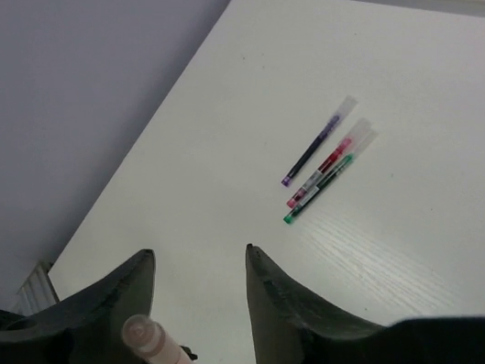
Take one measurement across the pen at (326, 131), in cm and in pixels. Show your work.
Real size ≈ 14.2 cm
Edges: (285, 185), (353, 98)
Size in pixels = √((353 − 285)² + (185 − 98)²) = 110 px
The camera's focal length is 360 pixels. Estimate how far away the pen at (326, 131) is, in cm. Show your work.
Depth = focal length × real size / size in pixels = 360 × 14.2 / 110 = 46.5 cm
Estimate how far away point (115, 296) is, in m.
0.092
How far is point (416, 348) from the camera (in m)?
0.033
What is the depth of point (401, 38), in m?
0.452
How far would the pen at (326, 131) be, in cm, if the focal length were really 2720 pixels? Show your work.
Depth = focal length × real size / size in pixels = 2720 × 14.2 / 110 = 351.1 cm
